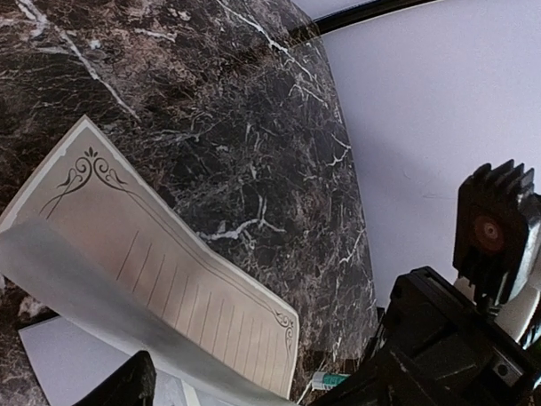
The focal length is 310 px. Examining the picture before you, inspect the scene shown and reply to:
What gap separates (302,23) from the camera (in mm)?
514

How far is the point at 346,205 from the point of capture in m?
0.533

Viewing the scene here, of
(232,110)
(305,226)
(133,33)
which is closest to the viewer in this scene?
(133,33)

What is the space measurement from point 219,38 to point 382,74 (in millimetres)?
491

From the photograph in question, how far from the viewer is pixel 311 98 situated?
468mm

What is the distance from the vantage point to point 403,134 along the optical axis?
24.92 inches

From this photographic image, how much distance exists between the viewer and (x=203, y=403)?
18.5 cm

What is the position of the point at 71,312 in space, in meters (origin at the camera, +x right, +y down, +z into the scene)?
(-0.099, 0.055, 0.123)

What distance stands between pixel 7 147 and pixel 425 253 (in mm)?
740

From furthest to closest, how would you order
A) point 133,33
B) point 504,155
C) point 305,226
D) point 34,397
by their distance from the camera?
point 504,155
point 305,226
point 133,33
point 34,397

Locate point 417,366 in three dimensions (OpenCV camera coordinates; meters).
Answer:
(0.063, 0.068, 0.106)

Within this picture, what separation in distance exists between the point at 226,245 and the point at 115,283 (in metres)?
0.110

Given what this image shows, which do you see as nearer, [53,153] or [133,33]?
[53,153]

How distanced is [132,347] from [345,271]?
0.391m

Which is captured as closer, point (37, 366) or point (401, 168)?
point (37, 366)

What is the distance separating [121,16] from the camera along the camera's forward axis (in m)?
0.175

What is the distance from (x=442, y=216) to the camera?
0.614 m

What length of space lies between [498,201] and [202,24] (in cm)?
28.0

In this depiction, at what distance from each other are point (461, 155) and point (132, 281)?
66.6cm

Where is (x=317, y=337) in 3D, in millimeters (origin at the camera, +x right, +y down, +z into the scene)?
(62, 172, 365)

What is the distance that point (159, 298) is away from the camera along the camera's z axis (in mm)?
171

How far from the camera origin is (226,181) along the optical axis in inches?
10.09

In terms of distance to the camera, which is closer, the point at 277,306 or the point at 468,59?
the point at 277,306
